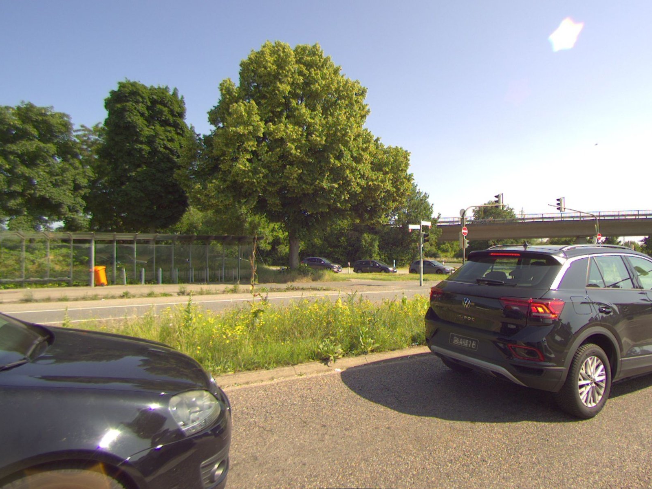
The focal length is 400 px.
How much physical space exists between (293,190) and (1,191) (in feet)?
54.8

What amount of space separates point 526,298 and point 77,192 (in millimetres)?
29039

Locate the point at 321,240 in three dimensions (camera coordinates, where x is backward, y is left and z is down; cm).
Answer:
(-5526, 53, -48)

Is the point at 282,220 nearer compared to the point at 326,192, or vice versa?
the point at 326,192

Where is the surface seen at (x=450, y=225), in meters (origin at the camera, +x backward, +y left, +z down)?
(-60.95, -19.25, -2.76)

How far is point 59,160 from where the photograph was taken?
27.1 metres

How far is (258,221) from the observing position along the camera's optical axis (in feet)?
114

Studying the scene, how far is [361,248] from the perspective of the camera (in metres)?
52.8

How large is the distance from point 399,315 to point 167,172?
993 inches

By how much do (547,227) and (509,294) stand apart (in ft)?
208

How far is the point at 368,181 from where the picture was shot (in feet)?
73.2

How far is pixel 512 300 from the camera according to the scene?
3.50 metres

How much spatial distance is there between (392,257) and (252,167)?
34.2 meters

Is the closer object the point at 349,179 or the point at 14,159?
the point at 349,179

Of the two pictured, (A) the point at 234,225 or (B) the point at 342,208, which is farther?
(A) the point at 234,225

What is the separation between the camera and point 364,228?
55.2 m

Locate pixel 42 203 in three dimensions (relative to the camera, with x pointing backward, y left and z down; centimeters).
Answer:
(-2622, 1749, -243)

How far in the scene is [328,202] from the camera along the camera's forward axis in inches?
978

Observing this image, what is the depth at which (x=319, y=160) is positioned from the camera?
68.5ft

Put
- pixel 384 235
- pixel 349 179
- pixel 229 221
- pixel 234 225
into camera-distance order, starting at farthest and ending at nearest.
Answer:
pixel 384 235 → pixel 234 225 → pixel 229 221 → pixel 349 179

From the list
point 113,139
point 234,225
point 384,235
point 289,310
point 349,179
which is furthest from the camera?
point 384,235

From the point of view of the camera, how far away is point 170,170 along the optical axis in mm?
28059

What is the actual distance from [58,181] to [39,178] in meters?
0.86
